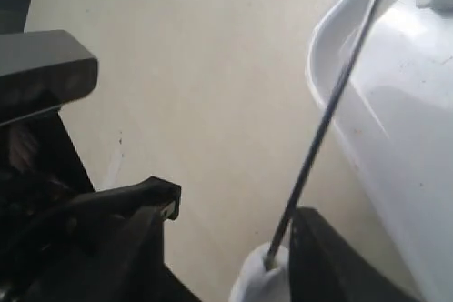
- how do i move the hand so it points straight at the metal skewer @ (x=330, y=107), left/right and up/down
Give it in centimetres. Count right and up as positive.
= (5.2, 0.0)
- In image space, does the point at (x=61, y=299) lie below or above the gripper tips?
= below
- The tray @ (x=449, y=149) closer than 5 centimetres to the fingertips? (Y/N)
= N
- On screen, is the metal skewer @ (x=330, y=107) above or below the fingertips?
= above
